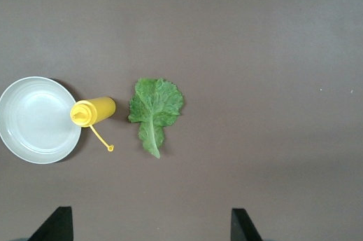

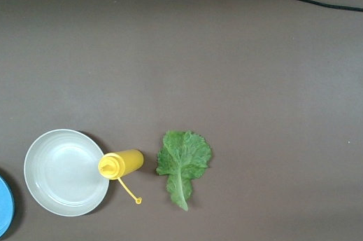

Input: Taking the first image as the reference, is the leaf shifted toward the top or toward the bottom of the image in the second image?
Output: toward the bottom
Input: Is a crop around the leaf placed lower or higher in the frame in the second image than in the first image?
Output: lower
